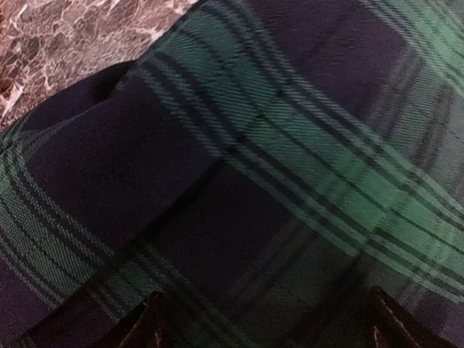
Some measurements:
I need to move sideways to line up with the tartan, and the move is 2.1 centimetres to the right.
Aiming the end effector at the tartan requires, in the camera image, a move up.
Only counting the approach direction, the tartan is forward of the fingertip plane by 4.1 centimetres.
